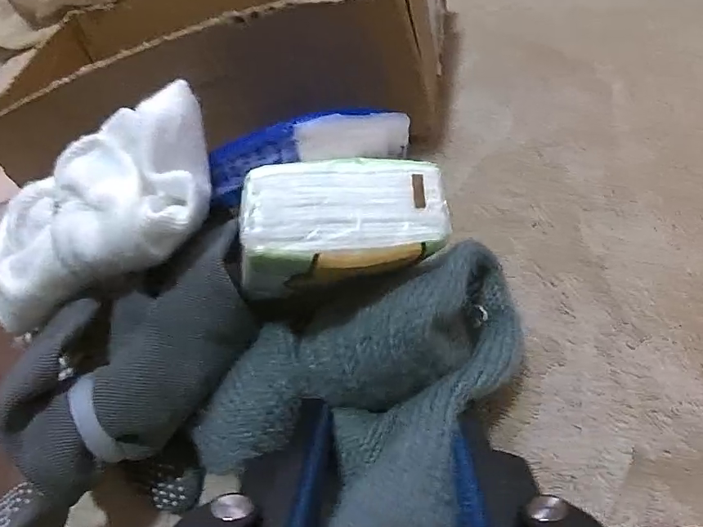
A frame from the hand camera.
Q: in this photo, which way does the green tissue pack seen at (346, 221) have to slide to end up at the grey grip sock seen at (133, 384): right or left?
A: left
Q: Which way does the white sock seen at (109, 212) need to move, left or right, to be horizontally centred in the photo?
A: right
Q: Consider the white sock seen at (109, 212). Is the teal-grey knitted sock seen at (387, 384) to its right or its left in the image?
A: right
Q: Take the white sock seen at (109, 212) as the reference point: in the frame, is the teal-grey knitted sock seen at (387, 384) up or down from it?
A: down
Q: I need the image direction: is the grey grip sock seen at (133, 384) up or down from the white sock seen at (109, 212) in this shot?
A: down
Q: Quick one: the green tissue pack seen at (346, 221) narrower than 2 in? Reply YES or NO.
A: YES
